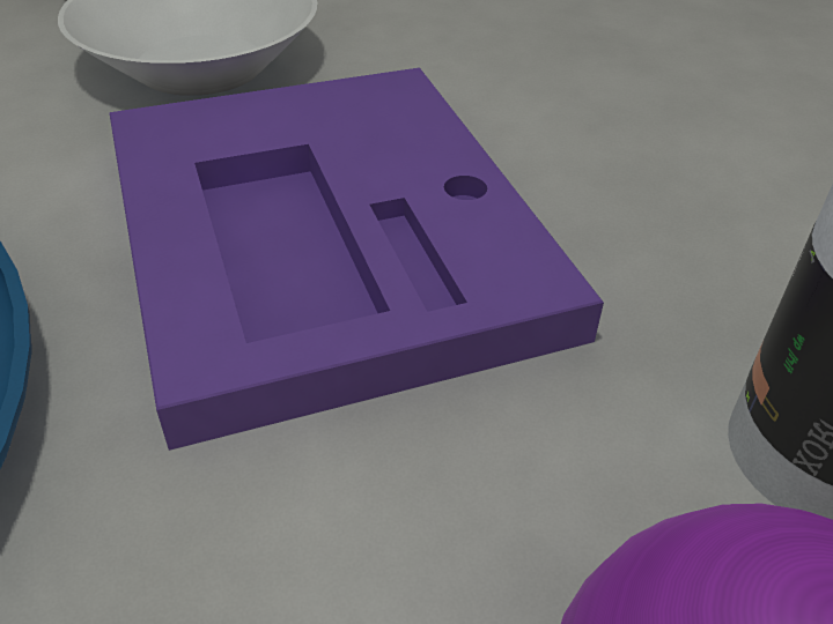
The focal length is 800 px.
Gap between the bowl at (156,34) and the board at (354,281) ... 1.3 cm
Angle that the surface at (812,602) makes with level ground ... 10°
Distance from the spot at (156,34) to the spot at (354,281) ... 19.2 cm
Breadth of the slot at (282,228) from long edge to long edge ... 3.8 cm
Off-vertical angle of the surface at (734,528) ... 54°
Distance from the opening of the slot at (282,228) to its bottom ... 1.1 cm
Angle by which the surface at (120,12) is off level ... 46°
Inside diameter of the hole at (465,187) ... 1.4 cm
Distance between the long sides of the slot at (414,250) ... 1.1 cm
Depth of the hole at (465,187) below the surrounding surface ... 0.8 cm
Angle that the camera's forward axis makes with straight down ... 47°
